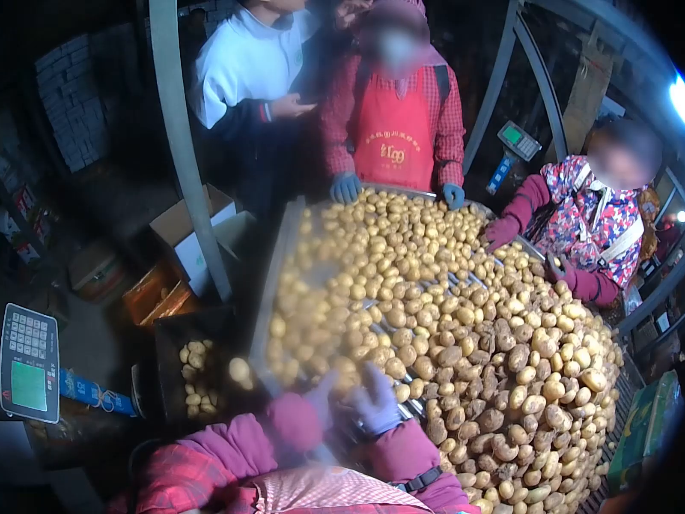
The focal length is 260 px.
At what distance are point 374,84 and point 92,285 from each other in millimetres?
2077

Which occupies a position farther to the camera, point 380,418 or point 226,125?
point 226,125

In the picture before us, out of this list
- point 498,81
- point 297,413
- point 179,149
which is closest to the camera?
point 297,413

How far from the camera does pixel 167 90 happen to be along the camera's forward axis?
301 mm

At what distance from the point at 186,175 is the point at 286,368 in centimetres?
45.9

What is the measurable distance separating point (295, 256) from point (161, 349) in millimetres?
489

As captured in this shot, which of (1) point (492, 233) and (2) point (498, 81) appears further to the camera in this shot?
(2) point (498, 81)

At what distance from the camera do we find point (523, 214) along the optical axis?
2.465 ft

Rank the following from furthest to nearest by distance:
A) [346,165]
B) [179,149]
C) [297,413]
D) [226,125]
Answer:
1. [346,165]
2. [226,125]
3. [179,149]
4. [297,413]

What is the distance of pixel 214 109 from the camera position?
62.0 cm

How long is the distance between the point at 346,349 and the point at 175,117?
586mm

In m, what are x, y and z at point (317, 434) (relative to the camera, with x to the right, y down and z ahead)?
(-0.032, 0.268, 0.332)

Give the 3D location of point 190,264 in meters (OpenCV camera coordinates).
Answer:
(-0.764, 0.040, 1.180)

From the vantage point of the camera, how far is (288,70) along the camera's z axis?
70.5 centimetres

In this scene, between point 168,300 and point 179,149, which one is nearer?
point 179,149

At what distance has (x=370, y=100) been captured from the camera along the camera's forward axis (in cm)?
80.6

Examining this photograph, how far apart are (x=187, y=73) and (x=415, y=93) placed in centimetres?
73.9

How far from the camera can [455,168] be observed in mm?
912

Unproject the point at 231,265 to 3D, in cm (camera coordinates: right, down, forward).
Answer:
(-45.6, 3.4, 102.1)

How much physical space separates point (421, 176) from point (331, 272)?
1.835ft

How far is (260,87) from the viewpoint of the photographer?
0.672 m

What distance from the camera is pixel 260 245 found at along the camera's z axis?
4.146ft

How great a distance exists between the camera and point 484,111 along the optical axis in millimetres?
1151
